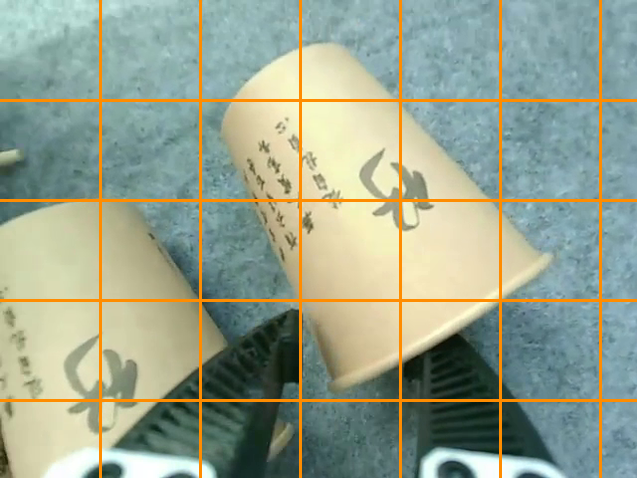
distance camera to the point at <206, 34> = 18.2 cm
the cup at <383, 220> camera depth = 11.2 cm
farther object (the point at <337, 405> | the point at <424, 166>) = the point at <337, 405>
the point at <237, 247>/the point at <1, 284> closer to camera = the point at <1, 284>
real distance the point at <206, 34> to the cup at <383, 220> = 12.3 cm
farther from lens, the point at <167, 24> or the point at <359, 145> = the point at <167, 24>
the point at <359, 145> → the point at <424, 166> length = 1.8 cm
